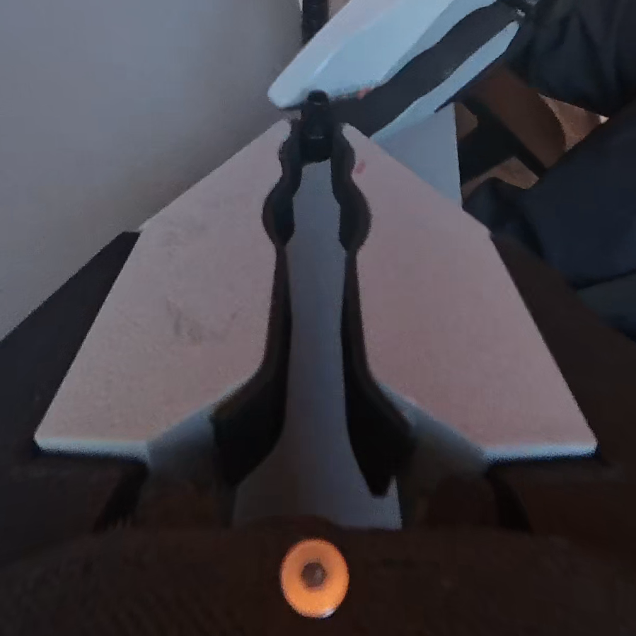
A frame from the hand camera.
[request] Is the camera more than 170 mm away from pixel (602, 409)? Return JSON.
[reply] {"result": false}
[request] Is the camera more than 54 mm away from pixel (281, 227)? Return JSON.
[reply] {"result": true}
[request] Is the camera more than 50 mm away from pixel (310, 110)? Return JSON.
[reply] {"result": true}
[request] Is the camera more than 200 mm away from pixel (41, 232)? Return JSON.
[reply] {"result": false}
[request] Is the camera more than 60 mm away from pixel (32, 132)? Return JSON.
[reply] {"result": true}
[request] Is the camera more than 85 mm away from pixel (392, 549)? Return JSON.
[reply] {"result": false}
